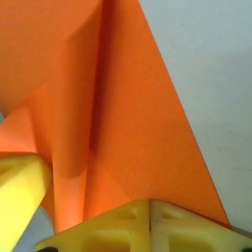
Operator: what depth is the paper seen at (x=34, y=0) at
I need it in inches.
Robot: Somewhere near 3.8in.
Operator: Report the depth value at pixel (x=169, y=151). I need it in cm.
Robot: 8.0cm from the camera.
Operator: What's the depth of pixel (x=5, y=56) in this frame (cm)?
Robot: 12.6cm.
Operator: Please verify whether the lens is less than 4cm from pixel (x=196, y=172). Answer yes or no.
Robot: no
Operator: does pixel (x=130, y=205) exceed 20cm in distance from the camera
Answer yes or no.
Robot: no
